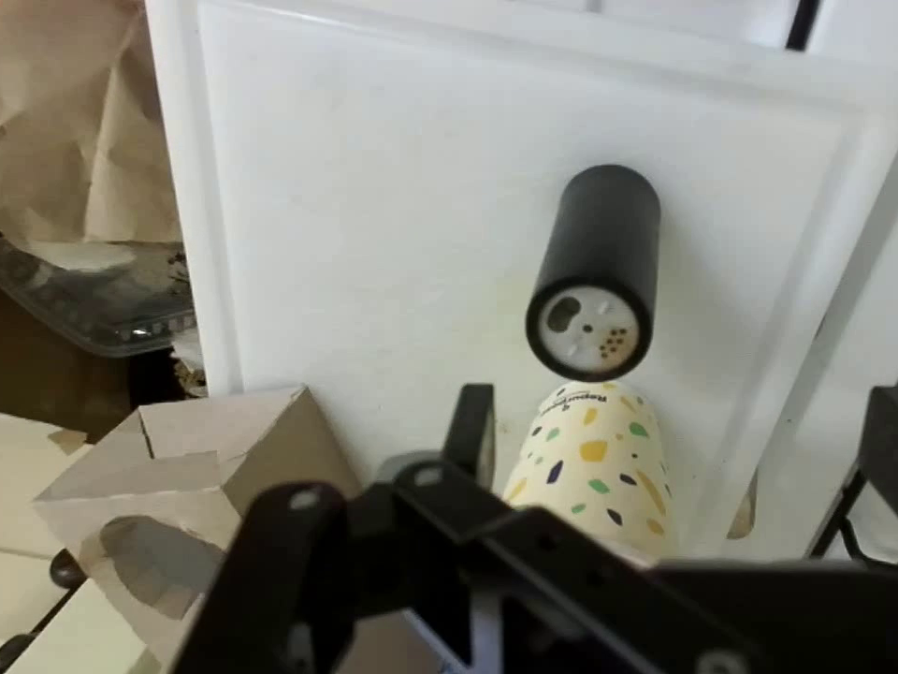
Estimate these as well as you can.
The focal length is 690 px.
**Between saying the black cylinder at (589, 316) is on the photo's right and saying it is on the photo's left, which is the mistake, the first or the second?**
the second

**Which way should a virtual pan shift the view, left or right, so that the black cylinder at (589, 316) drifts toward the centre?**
right

